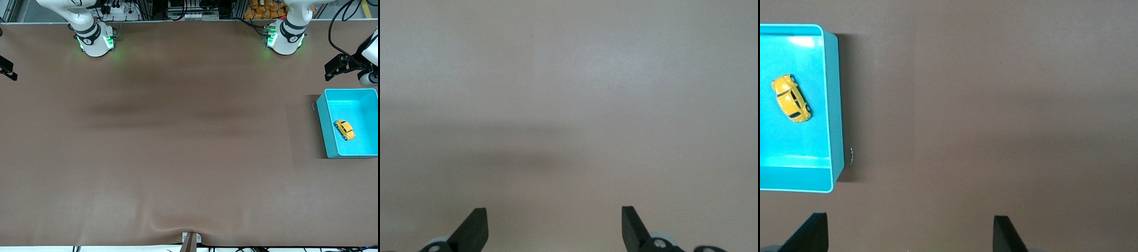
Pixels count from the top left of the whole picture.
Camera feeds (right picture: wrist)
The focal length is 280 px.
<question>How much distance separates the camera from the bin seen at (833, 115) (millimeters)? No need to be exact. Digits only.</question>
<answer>561</answer>
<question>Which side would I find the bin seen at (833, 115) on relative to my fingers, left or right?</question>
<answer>left</answer>
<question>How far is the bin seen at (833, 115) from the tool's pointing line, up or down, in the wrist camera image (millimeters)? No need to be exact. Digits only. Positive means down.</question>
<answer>-47</answer>
